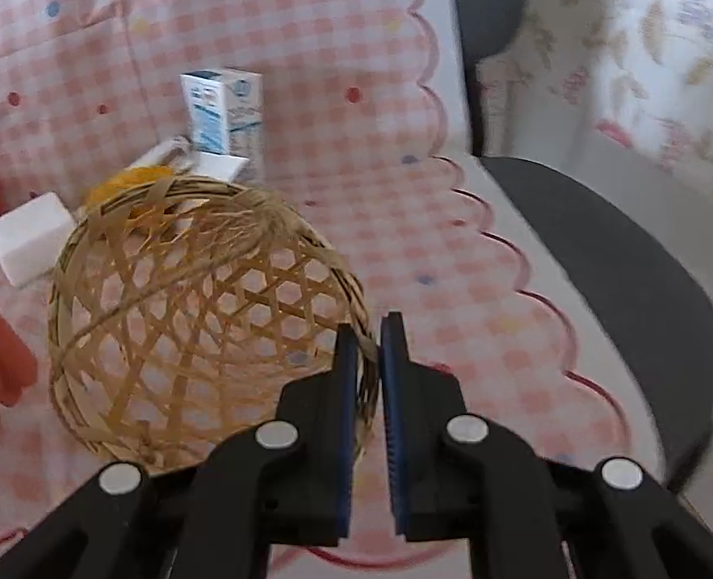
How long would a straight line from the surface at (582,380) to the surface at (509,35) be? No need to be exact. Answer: 35 cm
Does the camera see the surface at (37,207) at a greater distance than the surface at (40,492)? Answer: yes
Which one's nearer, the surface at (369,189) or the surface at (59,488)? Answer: the surface at (59,488)
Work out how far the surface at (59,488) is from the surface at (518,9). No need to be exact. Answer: 53 cm
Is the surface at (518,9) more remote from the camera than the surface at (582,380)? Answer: yes
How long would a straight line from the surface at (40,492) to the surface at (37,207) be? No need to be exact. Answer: 26 cm
